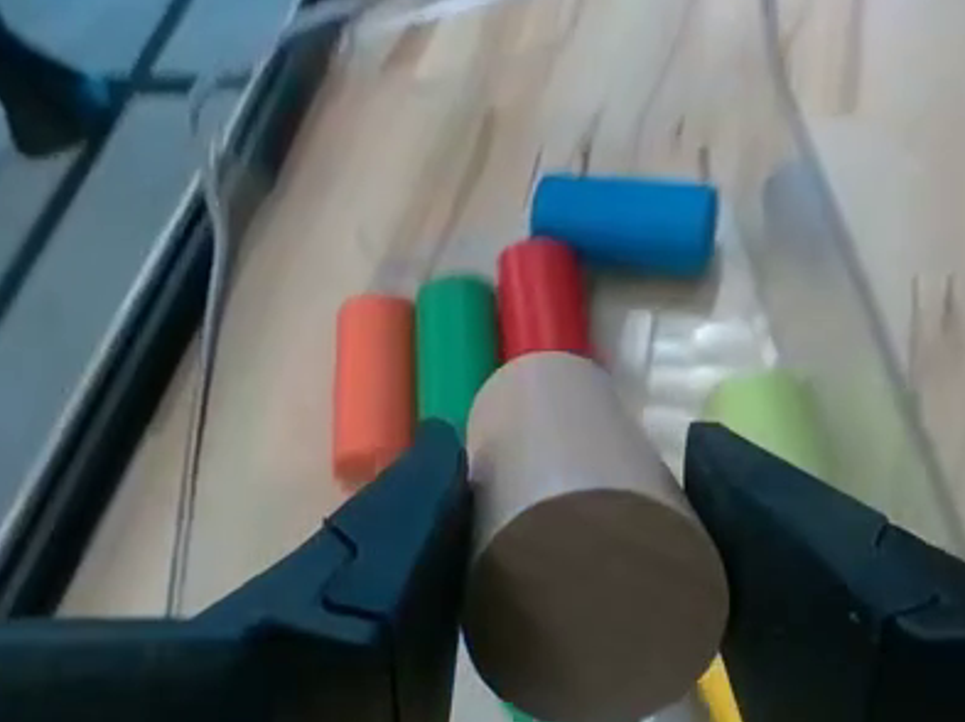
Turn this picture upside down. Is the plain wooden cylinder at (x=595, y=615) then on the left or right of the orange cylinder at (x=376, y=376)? left
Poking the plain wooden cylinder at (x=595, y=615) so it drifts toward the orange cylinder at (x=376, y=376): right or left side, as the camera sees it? right
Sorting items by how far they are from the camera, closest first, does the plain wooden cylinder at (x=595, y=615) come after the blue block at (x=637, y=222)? no
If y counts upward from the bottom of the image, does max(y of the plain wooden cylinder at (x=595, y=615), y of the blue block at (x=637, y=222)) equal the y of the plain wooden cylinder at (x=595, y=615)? no
